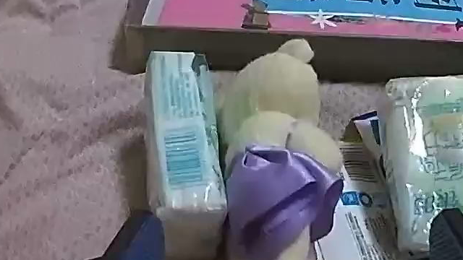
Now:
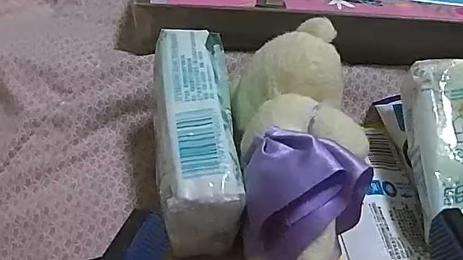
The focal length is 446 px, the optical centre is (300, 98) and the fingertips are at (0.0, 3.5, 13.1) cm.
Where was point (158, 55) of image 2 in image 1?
[148, 74]
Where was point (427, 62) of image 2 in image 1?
[401, 80]
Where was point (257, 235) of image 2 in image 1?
[238, 241]
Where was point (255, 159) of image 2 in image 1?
[235, 172]
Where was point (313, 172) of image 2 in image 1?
[288, 184]
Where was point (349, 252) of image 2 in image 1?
[325, 257]
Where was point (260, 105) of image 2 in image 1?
[243, 122]
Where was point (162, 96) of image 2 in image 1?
[151, 113]
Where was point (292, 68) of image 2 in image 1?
[272, 87]
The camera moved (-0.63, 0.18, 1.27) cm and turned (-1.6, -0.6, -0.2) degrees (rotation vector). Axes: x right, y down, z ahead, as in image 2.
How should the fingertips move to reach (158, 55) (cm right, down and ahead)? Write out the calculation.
Same point in image 1: (148, 74)
Lens distortion: small
Corrected for the turn = (148, 74) rotated by (1.6, 0.6, 0.2) degrees = (153, 61)
Parallax in y = 61 − 55 = 6 px, too small to triangulate
Depth ≈ 16.6 cm
Right of the camera ≈ -5.5 cm
Down from the camera ≈ -1.7 cm
From the fingertips = (right, down, depth) − fingertips = (-5.5, -1.7, 16.6) − (0.0, 3.5, 13.1) = (-5.5, -5.2, 3.5) cm
Would the fingertips close on that exact spot? no
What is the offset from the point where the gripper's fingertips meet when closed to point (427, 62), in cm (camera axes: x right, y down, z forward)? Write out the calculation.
Same point in image 1: (401, 80)
Lens distortion: too large to triangulate
Depth ≈ 18.0 cm
Right of the camera ≈ 5.3 cm
Down from the camera ≈ -1.5 cm
From the fingertips = (right, down, depth) − fingertips = (5.3, -1.5, 18.0) − (0.0, 3.5, 13.1) = (5.3, -5.0, 4.9) cm
Would the fingertips close on that exact spot? no
